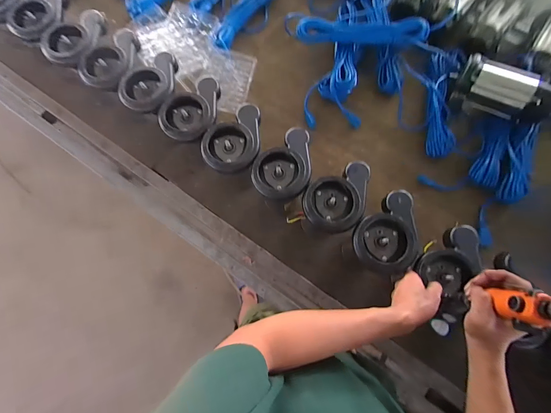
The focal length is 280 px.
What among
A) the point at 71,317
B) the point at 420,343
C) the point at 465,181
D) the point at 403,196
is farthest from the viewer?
the point at 71,317

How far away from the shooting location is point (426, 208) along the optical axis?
2.464ft

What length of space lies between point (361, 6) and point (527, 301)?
3.006 ft

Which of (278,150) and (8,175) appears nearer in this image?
(278,150)

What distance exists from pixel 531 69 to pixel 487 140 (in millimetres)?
255

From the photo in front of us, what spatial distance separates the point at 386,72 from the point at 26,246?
200.2 centimetres

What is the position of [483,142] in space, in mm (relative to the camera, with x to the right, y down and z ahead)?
(590, -182, 803)

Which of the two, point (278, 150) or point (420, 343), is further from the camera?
point (420, 343)

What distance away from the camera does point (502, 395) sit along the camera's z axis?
40.1 centimetres

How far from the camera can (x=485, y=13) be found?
36.42 inches

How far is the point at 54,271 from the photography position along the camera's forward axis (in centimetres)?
155.1

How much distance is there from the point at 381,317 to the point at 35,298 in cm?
191.8

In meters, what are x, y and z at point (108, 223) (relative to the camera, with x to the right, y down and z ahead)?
(-0.899, 0.089, 1.531)

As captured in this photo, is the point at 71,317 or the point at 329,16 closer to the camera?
the point at 329,16

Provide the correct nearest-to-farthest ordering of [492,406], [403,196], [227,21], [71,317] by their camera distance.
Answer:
[492,406]
[403,196]
[227,21]
[71,317]

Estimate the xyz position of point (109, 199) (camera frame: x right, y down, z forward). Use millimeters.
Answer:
(-894, -37, 1530)

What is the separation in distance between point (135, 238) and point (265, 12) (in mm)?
1229

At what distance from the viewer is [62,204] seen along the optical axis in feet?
5.197

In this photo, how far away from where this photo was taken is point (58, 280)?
1546mm

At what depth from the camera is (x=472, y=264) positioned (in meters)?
0.541

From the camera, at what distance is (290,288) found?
702 millimetres

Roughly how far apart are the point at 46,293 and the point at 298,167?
1.726 m

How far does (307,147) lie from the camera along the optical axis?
61.6 centimetres
